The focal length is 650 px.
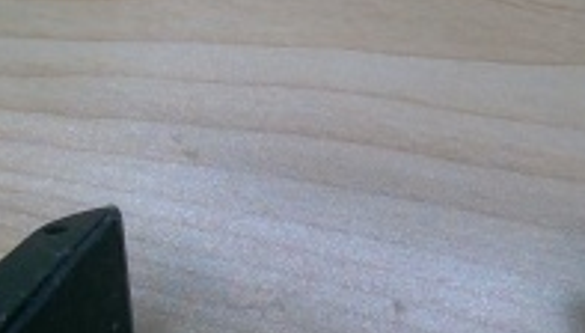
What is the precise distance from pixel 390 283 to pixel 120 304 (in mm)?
42

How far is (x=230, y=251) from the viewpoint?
10.8 cm

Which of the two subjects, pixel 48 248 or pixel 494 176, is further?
pixel 494 176

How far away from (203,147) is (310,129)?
0.020 m

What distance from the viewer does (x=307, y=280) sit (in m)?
0.104

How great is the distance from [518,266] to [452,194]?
0.66 inches

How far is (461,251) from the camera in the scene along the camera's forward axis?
106 mm

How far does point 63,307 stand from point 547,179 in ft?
0.272

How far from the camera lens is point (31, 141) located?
12.2 centimetres

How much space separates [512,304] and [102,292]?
63mm

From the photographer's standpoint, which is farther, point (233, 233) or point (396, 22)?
point (396, 22)

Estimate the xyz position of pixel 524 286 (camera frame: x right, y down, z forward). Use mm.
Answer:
(38, 20, 102)

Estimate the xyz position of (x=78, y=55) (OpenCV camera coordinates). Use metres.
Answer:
(-0.042, -0.022, 0.132)

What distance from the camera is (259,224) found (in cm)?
11.0

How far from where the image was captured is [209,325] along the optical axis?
10.1 centimetres

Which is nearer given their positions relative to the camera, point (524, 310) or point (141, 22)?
point (524, 310)

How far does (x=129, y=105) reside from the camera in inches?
4.92

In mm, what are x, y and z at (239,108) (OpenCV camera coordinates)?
(-10, -11, 124)

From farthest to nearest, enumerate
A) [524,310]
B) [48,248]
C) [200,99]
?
[200,99] → [524,310] → [48,248]

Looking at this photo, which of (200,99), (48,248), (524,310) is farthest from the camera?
(200,99)

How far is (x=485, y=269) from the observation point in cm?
10.4

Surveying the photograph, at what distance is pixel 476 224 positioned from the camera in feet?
0.357

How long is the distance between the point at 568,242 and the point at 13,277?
0.085 meters
